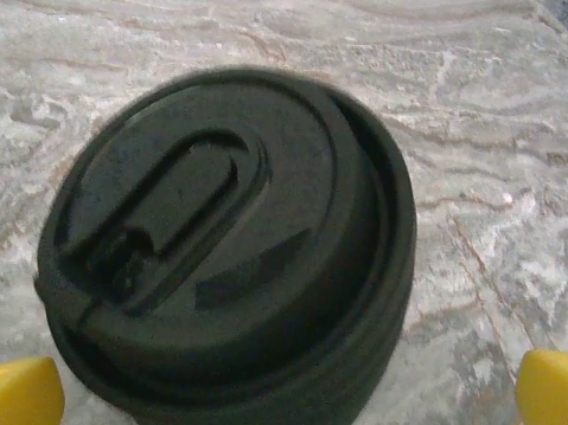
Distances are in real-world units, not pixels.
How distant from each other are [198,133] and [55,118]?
0.152 meters

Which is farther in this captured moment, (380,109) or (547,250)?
(380,109)

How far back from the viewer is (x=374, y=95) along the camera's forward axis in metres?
0.250

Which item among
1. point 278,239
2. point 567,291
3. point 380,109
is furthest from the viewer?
point 380,109

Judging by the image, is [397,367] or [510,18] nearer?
[397,367]

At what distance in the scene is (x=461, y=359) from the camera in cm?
16.0

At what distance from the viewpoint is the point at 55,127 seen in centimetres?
21.7

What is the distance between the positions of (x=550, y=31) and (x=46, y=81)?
31.9 centimetres

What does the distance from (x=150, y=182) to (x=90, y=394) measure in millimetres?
85

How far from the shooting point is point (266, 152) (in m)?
0.097

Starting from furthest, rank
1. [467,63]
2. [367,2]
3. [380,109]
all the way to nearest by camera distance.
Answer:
1. [367,2]
2. [467,63]
3. [380,109]

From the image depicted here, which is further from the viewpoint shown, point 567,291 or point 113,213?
point 567,291

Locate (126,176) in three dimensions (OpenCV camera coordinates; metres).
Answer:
(-0.033, -0.008, 0.097)

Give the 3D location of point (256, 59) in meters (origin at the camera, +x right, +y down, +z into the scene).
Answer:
(-0.016, -0.088, 0.263)

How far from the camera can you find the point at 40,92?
232 millimetres

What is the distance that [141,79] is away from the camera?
24.5 cm

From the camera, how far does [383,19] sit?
0.997 feet

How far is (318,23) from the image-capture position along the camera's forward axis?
29.4 cm

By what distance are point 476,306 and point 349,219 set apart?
0.112 meters

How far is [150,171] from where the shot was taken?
9.7cm

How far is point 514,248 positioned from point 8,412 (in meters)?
0.183

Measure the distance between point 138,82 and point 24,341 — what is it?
14.4cm

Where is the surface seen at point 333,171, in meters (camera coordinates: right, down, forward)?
(0.010, -0.008, 0.092)
